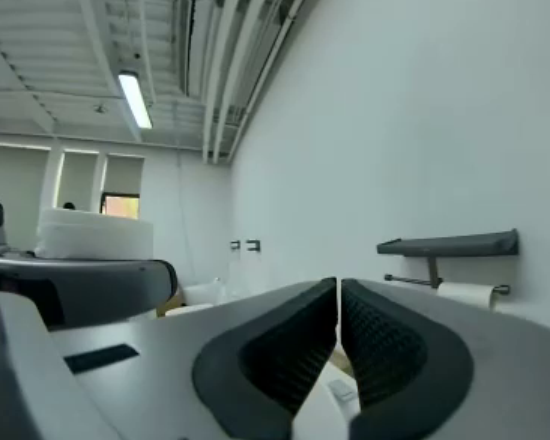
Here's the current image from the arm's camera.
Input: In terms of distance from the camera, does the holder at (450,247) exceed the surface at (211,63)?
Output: no
